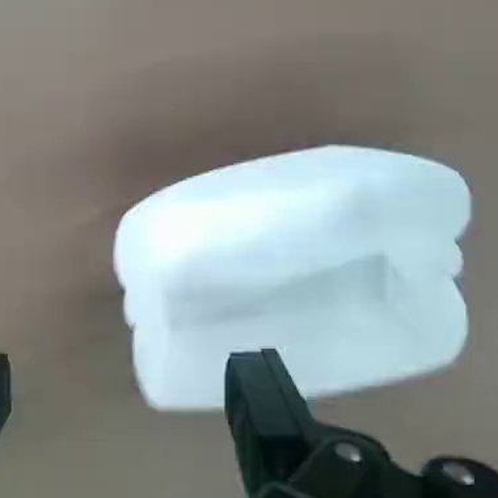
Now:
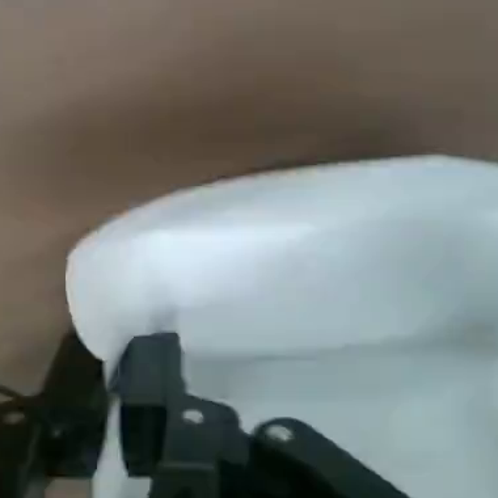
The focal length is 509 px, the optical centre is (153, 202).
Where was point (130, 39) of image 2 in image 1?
[153, 82]
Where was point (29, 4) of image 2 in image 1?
[88, 59]
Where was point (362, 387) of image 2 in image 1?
[305, 314]
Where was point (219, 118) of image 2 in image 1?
[210, 134]
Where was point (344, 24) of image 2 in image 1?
[290, 74]
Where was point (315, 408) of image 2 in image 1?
[273, 327]
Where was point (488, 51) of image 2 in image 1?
[381, 93]
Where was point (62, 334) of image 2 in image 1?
[98, 284]
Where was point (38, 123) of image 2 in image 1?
[90, 136]
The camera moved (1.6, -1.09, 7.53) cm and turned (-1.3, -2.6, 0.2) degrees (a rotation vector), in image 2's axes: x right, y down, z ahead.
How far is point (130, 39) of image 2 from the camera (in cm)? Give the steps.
Same point in image 1: (153, 82)
Lens distortion: small
Corrected for the turn = (153, 82) rotated by (1.3, 2.6, -0.2) degrees = (176, 70)
Shift in x = 176 - 130 = 46 px
Pixels from centre = 176 - 153 = 23 px
Depth = (focal length * move right - pixels from centre * move ahead) / shift = (509 * 1.6 - 23 * 7.53) / 46 = (814.4 - 173.19) / 46 = 641.21 / 46 = 13.9 cm
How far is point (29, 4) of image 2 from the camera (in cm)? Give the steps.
Same point in image 1: (88, 59)
Lens distortion: small
Corrected for the turn = (88, 59) rotated by (1.3, 2.6, -0.2) degrees = (110, 47)
Shift in x = 110 - 29 = 81 px
Pixels from centre = 110 - 153 = -43 px
Depth = (focal length * move right - pixels from centre * move ahead) / shift = (509 * 1.6 - (-43) * 7.53) / 81 = (814.4 - (-323.79)) / 81 = 1138.19 / 81 = 14.1 cm
